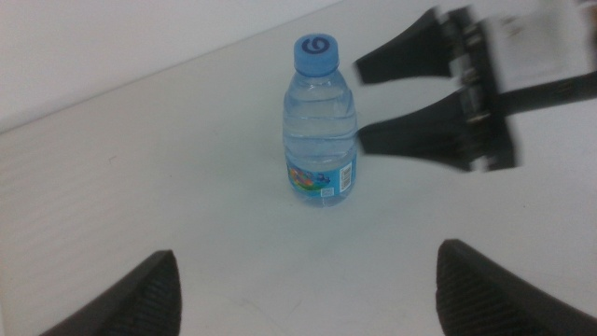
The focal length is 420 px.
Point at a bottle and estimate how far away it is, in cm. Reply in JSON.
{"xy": [320, 115], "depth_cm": 31.1}
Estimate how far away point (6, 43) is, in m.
0.444
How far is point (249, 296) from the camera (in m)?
0.348
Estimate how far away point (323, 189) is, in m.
0.374
